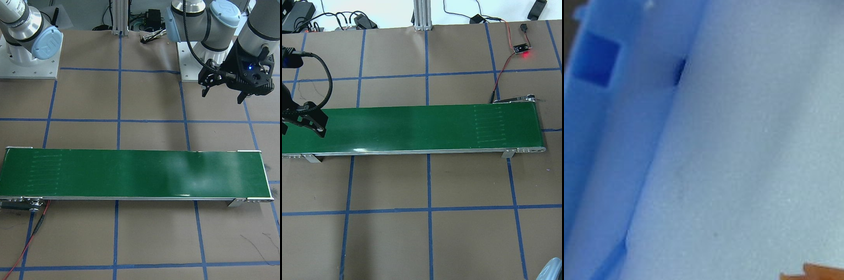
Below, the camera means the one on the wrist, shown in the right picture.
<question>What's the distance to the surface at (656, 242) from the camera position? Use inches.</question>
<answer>11.0 inches.</answer>
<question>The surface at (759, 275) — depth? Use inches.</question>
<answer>10.9 inches.</answer>
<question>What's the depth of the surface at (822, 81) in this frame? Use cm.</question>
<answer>26.6 centimeters.</answer>
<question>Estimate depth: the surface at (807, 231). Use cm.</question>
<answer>27.4 centimeters.</answer>
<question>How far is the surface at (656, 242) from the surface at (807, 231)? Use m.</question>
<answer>0.075 meters.</answer>
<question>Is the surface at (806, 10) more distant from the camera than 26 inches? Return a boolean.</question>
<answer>False</answer>
